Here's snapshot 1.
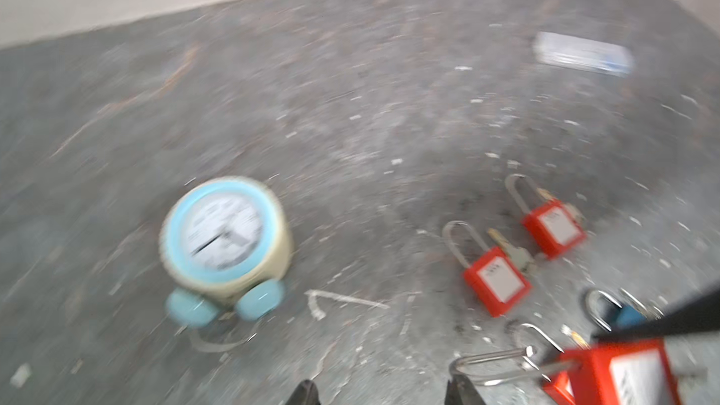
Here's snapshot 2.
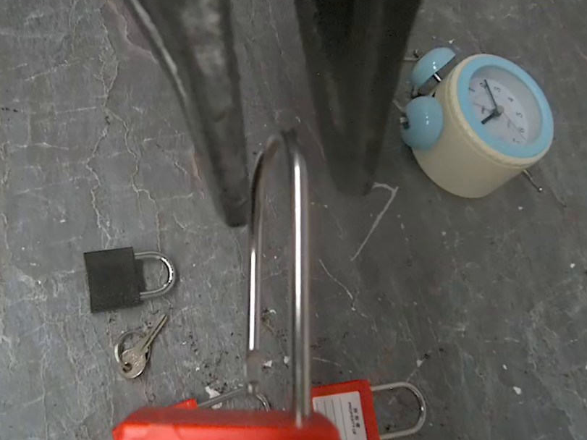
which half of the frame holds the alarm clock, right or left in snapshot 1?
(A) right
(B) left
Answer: (B)
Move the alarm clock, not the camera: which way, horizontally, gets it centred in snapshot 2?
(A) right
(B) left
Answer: (B)
